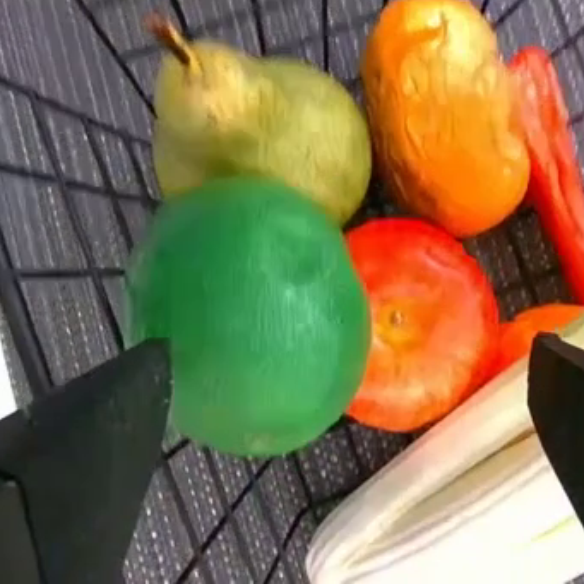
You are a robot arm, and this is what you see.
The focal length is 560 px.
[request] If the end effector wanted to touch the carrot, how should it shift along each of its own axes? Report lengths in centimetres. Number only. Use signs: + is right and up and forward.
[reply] (8.8, 1.6, 12.0)
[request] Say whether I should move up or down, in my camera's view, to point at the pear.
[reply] up
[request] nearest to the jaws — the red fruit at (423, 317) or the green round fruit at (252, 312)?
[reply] green round fruit
